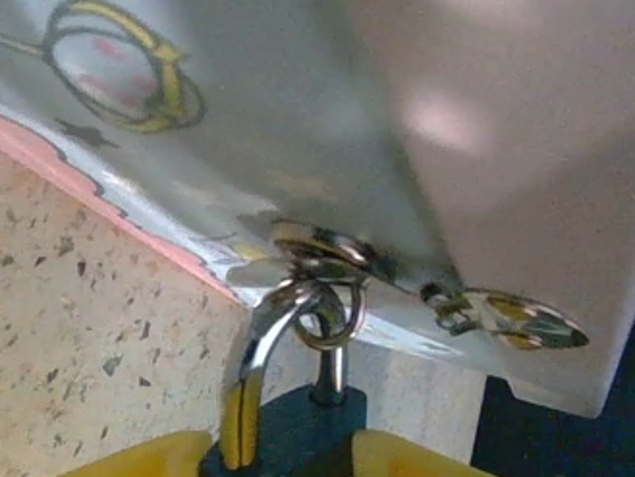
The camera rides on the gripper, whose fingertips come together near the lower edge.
**how far r the fingers from the padlock at [275, 476]
In cm, please.**
1.5

